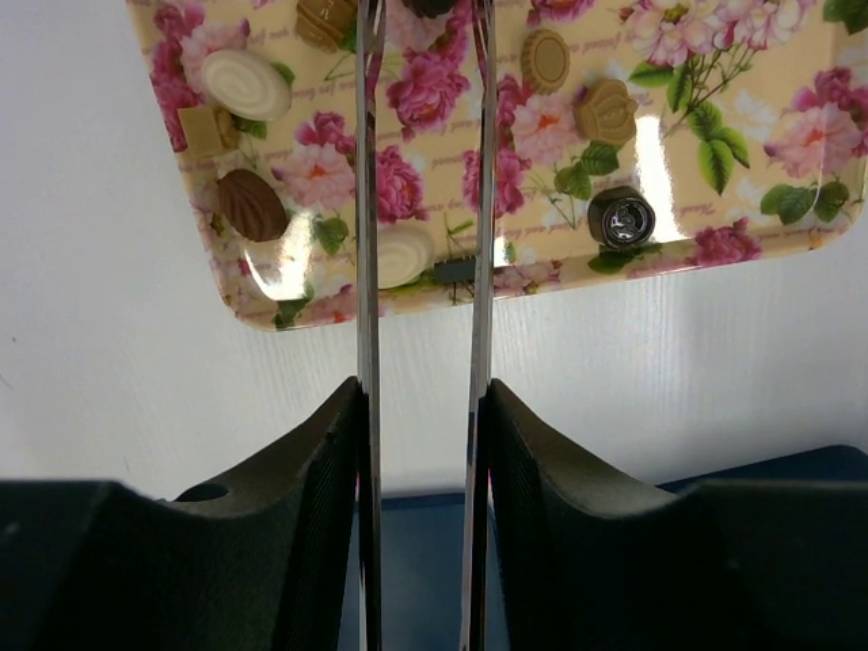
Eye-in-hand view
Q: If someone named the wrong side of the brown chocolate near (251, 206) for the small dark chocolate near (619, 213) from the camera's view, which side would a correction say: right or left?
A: right
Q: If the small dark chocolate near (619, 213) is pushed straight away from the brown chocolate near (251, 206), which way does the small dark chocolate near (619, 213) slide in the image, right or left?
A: right
